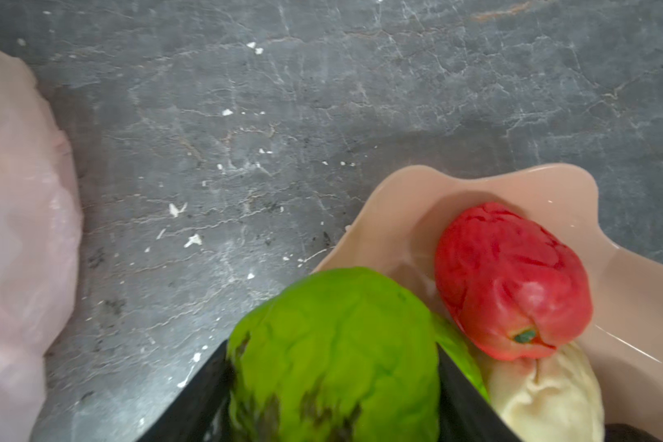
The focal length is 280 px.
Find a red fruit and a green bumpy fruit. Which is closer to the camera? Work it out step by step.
Red fruit: pixel (509, 275), depth: about 11.8 cm
Green bumpy fruit: pixel (332, 354), depth: about 6.5 cm
Depths: 6.5 < 11.8
Closer: green bumpy fruit
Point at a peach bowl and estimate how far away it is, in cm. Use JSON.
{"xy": [657, 318], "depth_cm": 15.7}
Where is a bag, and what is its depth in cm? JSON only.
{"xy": [18, 205], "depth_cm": 14.1}
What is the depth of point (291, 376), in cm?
6.4
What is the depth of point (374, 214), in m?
0.146
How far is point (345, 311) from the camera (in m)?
0.073
